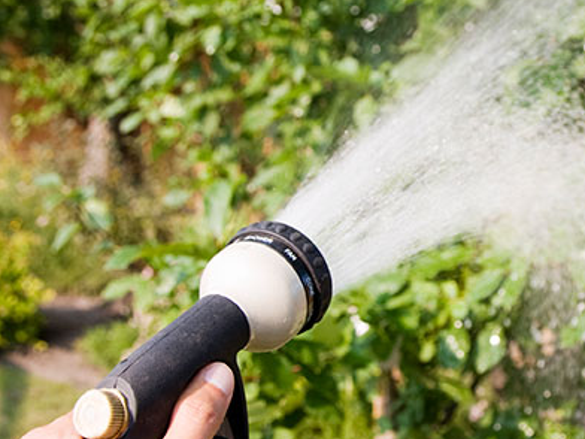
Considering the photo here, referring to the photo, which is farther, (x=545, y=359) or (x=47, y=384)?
(x=47, y=384)

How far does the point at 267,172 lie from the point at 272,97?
0.65 ft

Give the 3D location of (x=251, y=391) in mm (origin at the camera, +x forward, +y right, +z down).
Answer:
(1831, -73, 331)

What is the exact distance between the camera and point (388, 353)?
5.88 ft

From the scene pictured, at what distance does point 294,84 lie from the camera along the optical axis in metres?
2.13

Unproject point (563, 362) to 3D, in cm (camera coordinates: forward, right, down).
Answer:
(231, 70, 37)

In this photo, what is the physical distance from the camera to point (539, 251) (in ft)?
6.32

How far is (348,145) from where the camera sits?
6.63ft

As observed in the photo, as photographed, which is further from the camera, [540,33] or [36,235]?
[36,235]

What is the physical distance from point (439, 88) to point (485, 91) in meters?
0.11

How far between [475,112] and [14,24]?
4392mm

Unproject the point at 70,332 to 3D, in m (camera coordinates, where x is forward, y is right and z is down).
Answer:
(6.00, -1.34, 0.69)

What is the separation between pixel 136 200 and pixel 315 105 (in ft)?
14.8

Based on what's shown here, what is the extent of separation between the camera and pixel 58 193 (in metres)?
2.14

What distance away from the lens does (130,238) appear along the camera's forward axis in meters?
6.38

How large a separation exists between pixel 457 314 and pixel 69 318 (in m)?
4.91

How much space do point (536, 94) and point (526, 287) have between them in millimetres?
427

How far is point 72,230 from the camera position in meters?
2.19

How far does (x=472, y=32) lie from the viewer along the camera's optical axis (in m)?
1.99

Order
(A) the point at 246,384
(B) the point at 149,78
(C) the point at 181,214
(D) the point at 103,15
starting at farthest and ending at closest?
(C) the point at 181,214
(D) the point at 103,15
(B) the point at 149,78
(A) the point at 246,384

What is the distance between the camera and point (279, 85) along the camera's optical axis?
2.22 metres

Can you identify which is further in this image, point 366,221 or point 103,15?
point 103,15

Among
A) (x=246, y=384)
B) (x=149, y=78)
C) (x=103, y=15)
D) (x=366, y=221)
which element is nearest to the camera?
(x=366, y=221)
